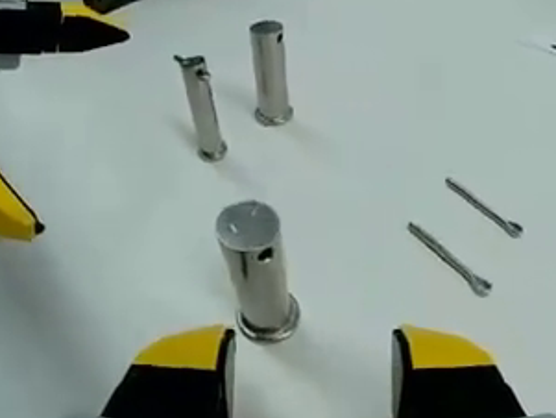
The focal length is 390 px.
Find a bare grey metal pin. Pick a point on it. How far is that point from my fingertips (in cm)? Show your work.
Where the fingertips would meet: at (303, 337), depth ≈ 12.5 cm
Bare grey metal pin: at (250, 224), depth ≈ 11.3 cm
Ahead = object depth − fingertip depth = 11.3 − 12.5 = -1.2 cm
Right of the fingertips ≈ -1.6 cm
Down from the fingertips ≈ -4.2 cm
Straight-line distance = √(ahead² + right² + down²) = √((-1.2)² + (-1.6)² + (-4.2)²) = 4.7 cm
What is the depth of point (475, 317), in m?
0.147
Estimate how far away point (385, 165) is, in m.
0.220
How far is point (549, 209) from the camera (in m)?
0.186
